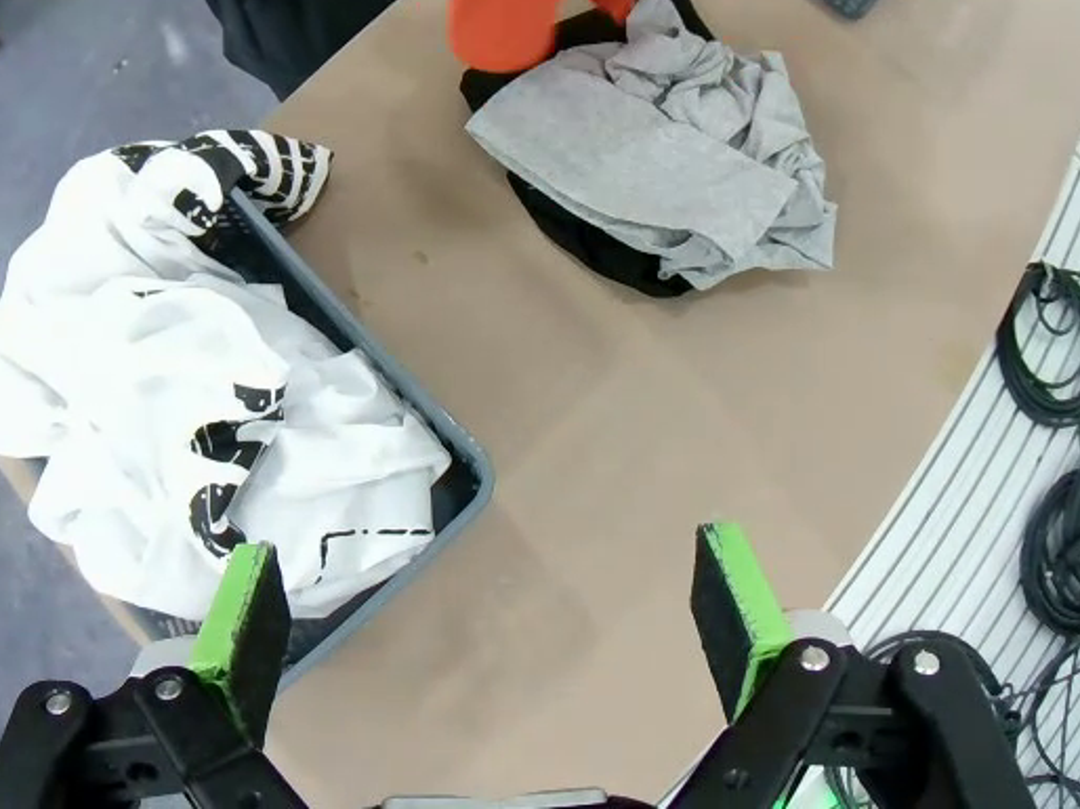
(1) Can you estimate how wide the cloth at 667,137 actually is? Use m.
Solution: 0.250 m
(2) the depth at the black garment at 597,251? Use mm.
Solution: 559 mm
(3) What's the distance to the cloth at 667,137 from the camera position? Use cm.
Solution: 50.8 cm
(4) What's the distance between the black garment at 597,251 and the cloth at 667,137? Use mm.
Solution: 101 mm
